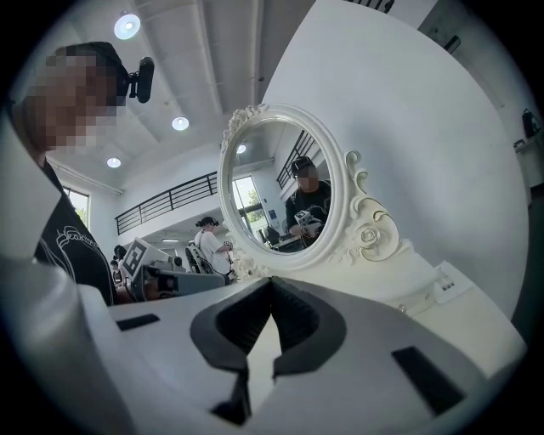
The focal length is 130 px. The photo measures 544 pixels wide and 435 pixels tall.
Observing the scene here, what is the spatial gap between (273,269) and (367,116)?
0.748m

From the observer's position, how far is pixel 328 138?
319 millimetres

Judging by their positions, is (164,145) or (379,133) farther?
(164,145)

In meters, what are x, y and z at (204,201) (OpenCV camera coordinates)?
(-2.248, -0.473, 3.949)

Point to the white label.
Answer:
[448, 283]

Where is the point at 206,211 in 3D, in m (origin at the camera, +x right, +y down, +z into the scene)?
(-2.147, -0.132, 3.894)

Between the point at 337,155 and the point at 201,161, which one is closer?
the point at 337,155

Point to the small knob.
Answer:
[400,309]

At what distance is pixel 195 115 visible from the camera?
3668 mm

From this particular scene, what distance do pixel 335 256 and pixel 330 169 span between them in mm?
253

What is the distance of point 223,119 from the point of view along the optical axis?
4315mm

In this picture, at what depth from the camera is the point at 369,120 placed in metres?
0.383

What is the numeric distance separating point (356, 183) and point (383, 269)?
9.40 inches

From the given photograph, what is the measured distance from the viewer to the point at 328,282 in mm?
345

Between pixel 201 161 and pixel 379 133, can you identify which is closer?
pixel 379 133

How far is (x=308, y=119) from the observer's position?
34.2 centimetres

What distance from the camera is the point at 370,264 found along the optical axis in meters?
0.292

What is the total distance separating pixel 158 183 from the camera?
3858mm

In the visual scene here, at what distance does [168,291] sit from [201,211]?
432.7cm
